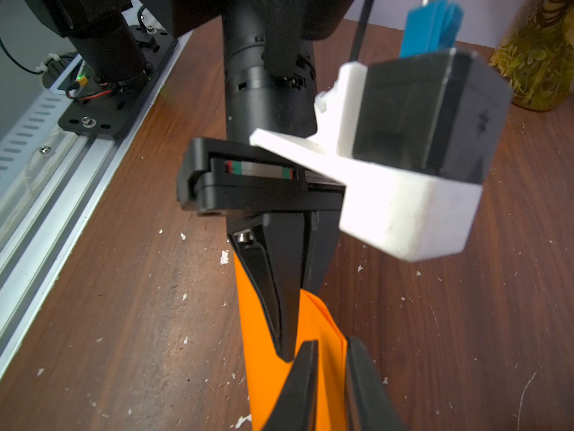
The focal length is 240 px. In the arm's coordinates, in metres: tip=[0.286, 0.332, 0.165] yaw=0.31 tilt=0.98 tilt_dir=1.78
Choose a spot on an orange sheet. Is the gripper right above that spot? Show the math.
Orange sheet: pixel (266, 369)
Going straight down, the gripper lands at: (321, 354)
Gap right in the image ~ -0.024 m
Gap up in the image ~ -0.007 m
Image right, in the arm's axes = (cos(yaw), sin(yaw)) = (cos(0.31), sin(0.31)) = (0.952, 0.305)
Image up, in the arm's axes = (-sin(yaw), cos(yaw)) = (-0.305, 0.952)
Move = gap right * image right + gap up * image up = -0.024 * (0.952, 0.305) + (-0.007) * (-0.305, 0.952) = (-0.021, -0.014) m
Target = tip + move = (0.286, 0.332) + (-0.021, -0.014) = (0.265, 0.318) m
Distance to move = sqrt((-0.021)**2 + (-0.014)**2) = 0.025 m
Lined up (within 0.02 m)? 0.025 >= 0.02, so no
